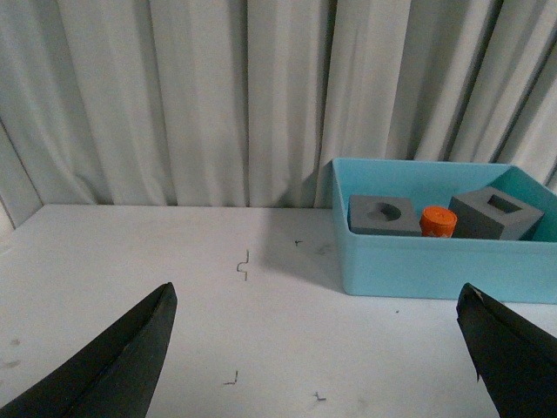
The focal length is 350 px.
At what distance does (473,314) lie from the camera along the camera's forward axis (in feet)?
0.302

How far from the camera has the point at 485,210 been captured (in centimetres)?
49.8

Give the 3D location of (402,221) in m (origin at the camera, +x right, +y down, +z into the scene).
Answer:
(0.167, 0.010, 0.467)

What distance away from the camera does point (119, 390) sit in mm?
72

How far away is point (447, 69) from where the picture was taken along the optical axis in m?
0.523

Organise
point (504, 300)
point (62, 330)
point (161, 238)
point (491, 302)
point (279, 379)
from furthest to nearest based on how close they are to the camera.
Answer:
point (161, 238) > point (504, 300) > point (62, 330) > point (279, 379) > point (491, 302)

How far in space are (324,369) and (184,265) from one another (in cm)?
25.4

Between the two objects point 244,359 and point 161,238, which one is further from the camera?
point 161,238

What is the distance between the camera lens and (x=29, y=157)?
59.2cm

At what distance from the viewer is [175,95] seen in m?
0.527

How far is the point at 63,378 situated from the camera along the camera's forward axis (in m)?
0.064

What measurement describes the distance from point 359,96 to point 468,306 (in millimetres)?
492

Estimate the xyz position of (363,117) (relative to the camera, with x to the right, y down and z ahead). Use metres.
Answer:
(0.136, -0.155, 0.555)

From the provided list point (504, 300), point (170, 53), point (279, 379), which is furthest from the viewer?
point (170, 53)

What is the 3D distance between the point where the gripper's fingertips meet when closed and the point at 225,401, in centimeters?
29.7

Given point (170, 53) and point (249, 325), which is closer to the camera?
point (249, 325)

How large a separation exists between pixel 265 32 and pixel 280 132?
5.84 inches

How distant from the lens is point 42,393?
0.201ft

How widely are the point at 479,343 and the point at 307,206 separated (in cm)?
56.5

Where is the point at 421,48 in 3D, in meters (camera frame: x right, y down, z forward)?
(0.216, -0.249, 0.518)

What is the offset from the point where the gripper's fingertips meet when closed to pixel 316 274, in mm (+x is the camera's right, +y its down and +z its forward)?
(46, 66, 401)

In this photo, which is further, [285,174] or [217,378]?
[285,174]

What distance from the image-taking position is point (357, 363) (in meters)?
0.381

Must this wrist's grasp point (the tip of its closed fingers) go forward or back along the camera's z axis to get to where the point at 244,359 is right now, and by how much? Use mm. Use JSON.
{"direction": "forward", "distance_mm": 283}

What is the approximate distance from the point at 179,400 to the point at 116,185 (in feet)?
1.346

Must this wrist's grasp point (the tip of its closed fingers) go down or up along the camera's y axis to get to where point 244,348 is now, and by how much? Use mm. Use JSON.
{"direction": "down", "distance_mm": 132}

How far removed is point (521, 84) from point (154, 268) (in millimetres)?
623
